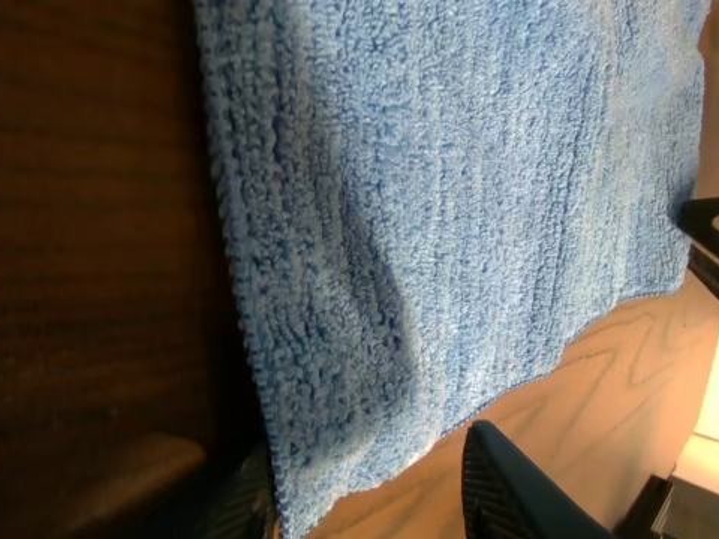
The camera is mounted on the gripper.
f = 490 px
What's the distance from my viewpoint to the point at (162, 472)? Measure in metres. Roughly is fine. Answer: 0.08 meters
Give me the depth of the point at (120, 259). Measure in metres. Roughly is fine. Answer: 0.07 meters
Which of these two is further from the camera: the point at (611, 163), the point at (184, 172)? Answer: the point at (611, 163)
